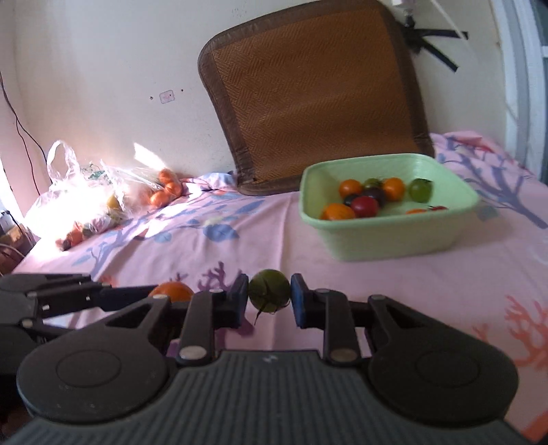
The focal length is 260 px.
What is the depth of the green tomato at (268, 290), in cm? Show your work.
True size ≈ 2.3 cm
Endpoints: (259, 271), (278, 310)
Size in the image = √((278 - 259)² + (310 - 271)²) = 43 px
Depth = focal length × true size / size in the image = 260 × 2.3 / 43 = 13.9 cm
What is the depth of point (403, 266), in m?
0.201
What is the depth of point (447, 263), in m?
0.186
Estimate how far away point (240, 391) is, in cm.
4.5
